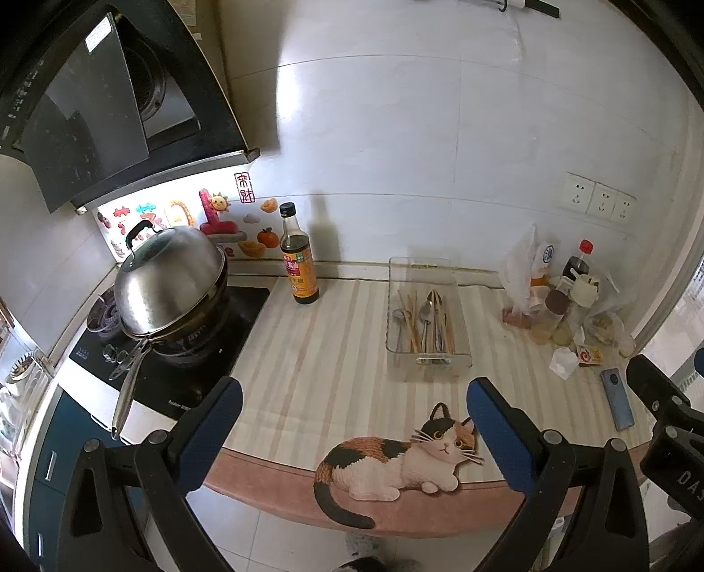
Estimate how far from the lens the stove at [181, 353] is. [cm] approx. 49.0 centimetres
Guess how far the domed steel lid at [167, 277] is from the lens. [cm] approx. 44.5 centimetres
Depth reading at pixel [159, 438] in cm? approx. 6.1 centimetres
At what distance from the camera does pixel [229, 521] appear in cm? approx. 36.1 centimetres
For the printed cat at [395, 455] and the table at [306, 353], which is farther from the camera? the table
